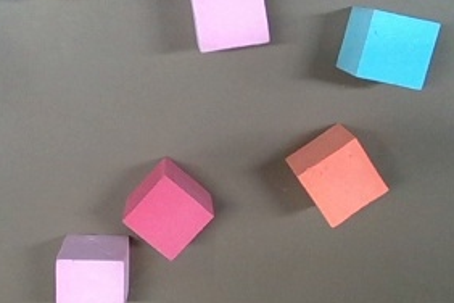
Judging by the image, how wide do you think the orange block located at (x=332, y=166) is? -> Around 6.1 cm
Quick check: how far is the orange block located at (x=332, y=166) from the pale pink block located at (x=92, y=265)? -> Around 23.6 cm
